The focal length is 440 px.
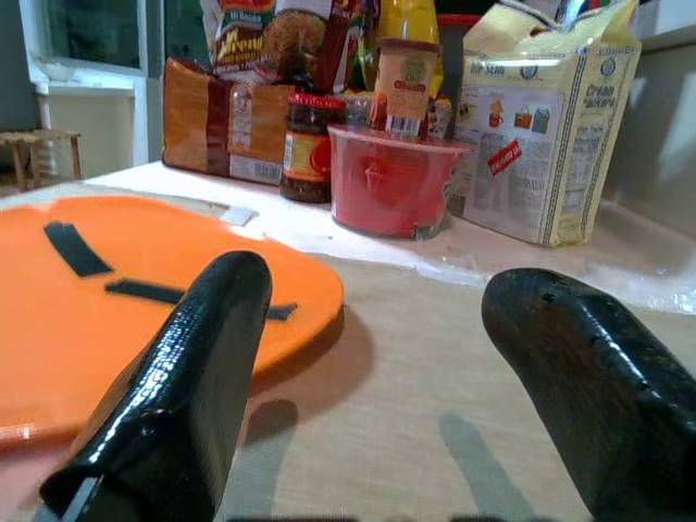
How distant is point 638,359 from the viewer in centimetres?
6.2

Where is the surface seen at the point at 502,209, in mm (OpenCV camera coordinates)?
(157, -47, 440)

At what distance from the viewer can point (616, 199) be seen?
19.77 inches

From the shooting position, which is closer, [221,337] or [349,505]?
[221,337]

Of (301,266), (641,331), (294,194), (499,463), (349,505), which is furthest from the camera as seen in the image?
(294,194)

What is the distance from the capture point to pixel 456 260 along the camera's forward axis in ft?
1.156

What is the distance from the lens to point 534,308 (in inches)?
3.24

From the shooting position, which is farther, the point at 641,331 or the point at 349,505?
the point at 349,505

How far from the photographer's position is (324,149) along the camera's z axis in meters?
0.452

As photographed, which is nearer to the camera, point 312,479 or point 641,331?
point 641,331

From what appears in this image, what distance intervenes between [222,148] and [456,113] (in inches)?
10.63

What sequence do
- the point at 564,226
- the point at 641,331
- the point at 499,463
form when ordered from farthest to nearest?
the point at 564,226 → the point at 499,463 → the point at 641,331

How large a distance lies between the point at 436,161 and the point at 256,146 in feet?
0.783

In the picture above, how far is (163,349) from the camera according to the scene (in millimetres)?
63

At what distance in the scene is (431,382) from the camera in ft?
0.614

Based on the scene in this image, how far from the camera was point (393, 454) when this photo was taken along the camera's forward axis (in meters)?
0.146

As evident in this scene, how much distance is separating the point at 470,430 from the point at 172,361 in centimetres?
13.3

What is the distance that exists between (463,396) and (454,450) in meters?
0.034

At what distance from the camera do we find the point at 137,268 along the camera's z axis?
0.798 ft

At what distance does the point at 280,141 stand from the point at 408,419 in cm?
39.9

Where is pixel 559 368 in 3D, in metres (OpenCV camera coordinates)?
(0.037, 0.020, 0.076)

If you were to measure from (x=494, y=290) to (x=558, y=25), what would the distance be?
43.5 centimetres

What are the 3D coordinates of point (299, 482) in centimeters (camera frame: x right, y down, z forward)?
(-1.4, 6.8, 13.0)
